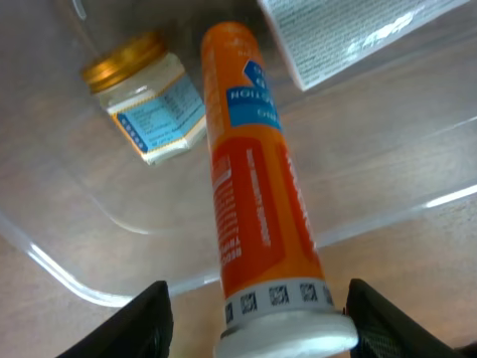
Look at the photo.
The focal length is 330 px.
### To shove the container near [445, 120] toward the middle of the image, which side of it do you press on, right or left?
Right.

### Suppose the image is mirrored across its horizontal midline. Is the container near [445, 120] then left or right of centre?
Right.

